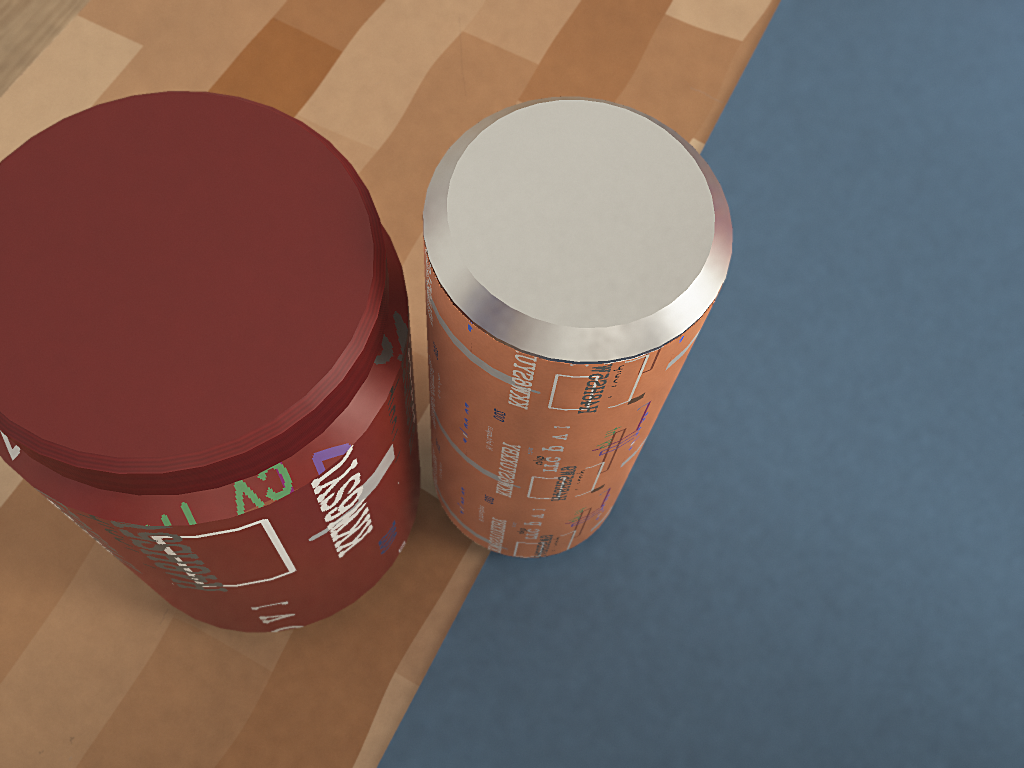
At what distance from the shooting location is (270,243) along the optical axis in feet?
0.583

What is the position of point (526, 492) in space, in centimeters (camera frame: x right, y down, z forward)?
(0.3, 2.4, 22.8)

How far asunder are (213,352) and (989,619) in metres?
0.226

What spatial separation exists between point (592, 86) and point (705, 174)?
18.8 cm

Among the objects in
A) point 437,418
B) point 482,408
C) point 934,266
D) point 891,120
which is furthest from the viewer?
point 891,120

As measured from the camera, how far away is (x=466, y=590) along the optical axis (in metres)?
0.281

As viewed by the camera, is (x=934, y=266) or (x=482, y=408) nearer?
(x=482, y=408)

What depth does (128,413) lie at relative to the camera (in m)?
0.164

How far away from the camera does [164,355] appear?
0.168m

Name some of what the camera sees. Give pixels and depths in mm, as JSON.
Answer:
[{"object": "jar", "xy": [209, 354], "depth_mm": 169}]

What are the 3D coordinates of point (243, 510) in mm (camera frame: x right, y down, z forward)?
(-46, 22, 178)

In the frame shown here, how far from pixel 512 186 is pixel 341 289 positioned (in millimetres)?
34

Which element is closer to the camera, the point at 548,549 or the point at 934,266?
the point at 548,549

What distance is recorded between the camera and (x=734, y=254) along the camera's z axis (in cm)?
32.8

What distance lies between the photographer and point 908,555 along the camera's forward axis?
0.955 ft

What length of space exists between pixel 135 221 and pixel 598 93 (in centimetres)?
21.1

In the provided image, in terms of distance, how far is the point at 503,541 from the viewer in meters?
0.268

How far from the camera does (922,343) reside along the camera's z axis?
319 mm
